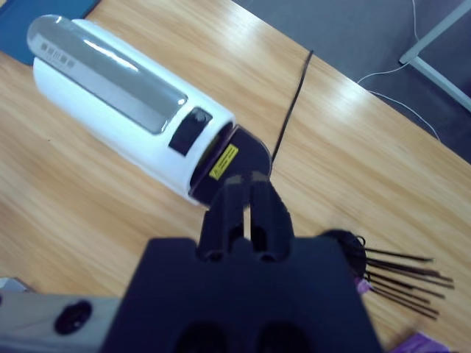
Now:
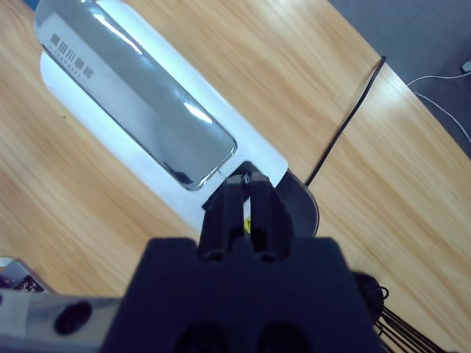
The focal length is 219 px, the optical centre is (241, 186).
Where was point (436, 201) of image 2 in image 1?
[385, 156]
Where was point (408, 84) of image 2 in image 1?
[357, 82]
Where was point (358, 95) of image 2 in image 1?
[297, 83]
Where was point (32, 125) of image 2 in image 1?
[20, 152]
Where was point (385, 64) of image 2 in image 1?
[316, 57]
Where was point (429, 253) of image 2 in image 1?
[393, 201]
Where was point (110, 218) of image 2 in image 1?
[100, 221]
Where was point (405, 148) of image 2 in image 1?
[347, 118]
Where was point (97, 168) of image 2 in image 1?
[83, 179]
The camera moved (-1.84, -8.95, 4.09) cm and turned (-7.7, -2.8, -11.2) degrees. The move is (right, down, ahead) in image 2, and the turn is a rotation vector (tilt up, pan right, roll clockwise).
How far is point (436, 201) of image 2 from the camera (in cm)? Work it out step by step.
Same point in image 1: (385, 156)
Lens distortion: small
Without the rotation = (385, 156) rotated by (7.7, 2.8, 11.2) degrees = (410, 155)
Parallax in y = 155 - 201 = -46 px
Pixels from centre = 155 - 186 = -31 px
Depth = (focal length * move down - pixels from centre * move ahead) / parallax = (219 * (-8.95) - (-31) * 4.09) / (-46) = (-1960.05 - (-126.79)) / (-46) = -1833.26 / (-46) = 39.9 cm
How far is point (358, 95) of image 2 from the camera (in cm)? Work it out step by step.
Same point in image 1: (297, 83)
Lens distortion: small
Without the rotation = (297, 83) rotated by (7.7, 2.8, 11.2) degrees = (337, 58)
Parallax in y = 58 - 95 = -37 px
Pixels from centre = 58 - 186 = -128 px
Depth = (focal length * move down - pixels from centre * move ahead) / parallax = (219 * (-8.95) - (-128) * 4.09) / (-37) = (-1960.05 - (-523.52)) / (-37) = -1436.53 / (-37) = 38.8 cm
